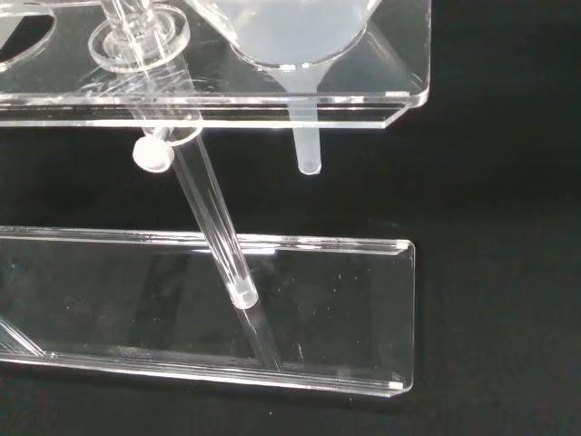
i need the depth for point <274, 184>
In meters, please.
Around 0.397 meters.

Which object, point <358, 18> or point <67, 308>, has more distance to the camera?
I think point <67, 308>.

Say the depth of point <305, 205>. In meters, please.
About 0.380 meters.

